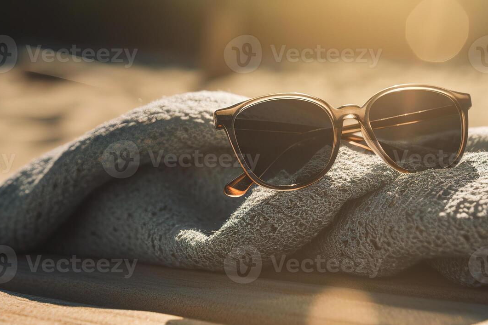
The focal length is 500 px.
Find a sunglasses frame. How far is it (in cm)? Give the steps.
Location: (338, 131)
Endpoints: (232, 145), (469, 107)
Size in pixels = √((469 − 232)² + (145 − 107)²) = 240 px
Real size ≈ 13.3 cm
Depth = focal length × real size / size in pixels = 500 × 13.3 / 240 = 27.7 cm
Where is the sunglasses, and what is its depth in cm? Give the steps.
Location: (319, 131)
Endpoints: (231, 144), (466, 121)
Size in pixels = √((466 − 231)² + (144 − 121)²) = 236 px
Real size ≈ 13.1 cm
Depth = focal length × real size / size in pixels = 500 × 13.1 / 236 = 27.8 cm
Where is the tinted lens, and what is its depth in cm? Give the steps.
Location: (284, 140)
Endpoints: (235, 132), (332, 148)
Size in pixels = √((332 − 235)² + (148 − 132)²) = 98 px
Real size ≈ 5.4 cm
Depth = focal length × real size / size in pixels = 500 × 5.4 / 98 = 27.6 cm
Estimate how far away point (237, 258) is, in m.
0.242
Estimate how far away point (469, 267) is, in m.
0.218
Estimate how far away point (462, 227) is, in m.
0.208
